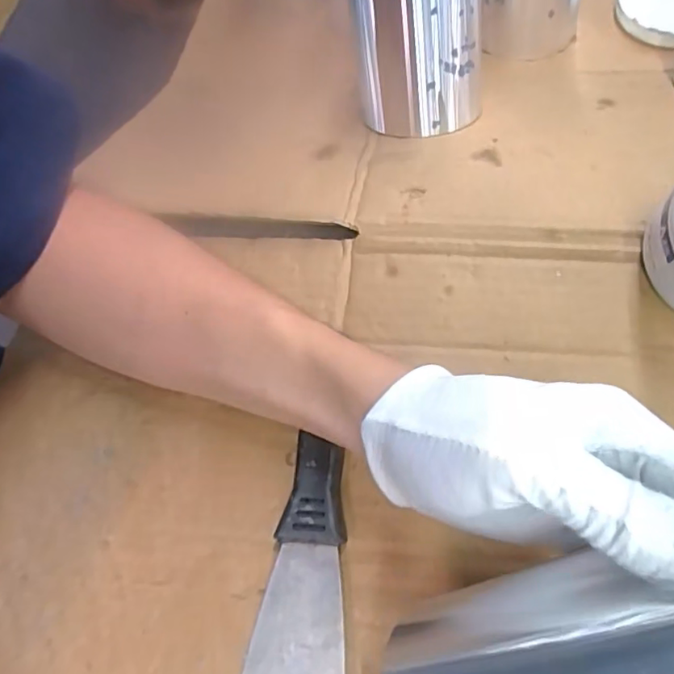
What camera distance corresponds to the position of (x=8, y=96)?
258 mm

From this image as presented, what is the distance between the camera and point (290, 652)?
252 mm

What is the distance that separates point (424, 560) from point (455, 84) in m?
0.284

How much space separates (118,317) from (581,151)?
0.284 meters

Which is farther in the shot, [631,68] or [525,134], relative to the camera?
[631,68]

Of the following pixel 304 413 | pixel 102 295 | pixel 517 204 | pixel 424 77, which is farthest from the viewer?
pixel 424 77

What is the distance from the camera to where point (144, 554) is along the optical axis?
29.0cm

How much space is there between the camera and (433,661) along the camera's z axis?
0.637 ft

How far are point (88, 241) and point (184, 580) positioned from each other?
16.5 centimetres

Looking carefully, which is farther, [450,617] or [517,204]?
[517,204]

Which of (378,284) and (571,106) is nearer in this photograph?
(378,284)

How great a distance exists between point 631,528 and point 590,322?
0.158 meters

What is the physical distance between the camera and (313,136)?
378mm

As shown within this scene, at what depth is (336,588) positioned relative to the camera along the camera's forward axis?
25.8cm

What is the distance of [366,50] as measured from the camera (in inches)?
14.00

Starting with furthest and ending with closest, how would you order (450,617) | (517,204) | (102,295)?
1. (517,204)
2. (102,295)
3. (450,617)

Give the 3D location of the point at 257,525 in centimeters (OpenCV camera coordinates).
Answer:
(-3.6, 8.9, 28.2)

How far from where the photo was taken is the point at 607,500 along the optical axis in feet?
0.487

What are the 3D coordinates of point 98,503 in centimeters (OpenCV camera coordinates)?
(-11.7, 8.1, 30.4)

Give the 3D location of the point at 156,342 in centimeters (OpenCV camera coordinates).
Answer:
(-8.1, 0.1, 26.5)

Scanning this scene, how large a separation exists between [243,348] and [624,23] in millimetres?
424

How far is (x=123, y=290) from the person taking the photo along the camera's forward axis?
0.872 feet

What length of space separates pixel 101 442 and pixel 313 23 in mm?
437
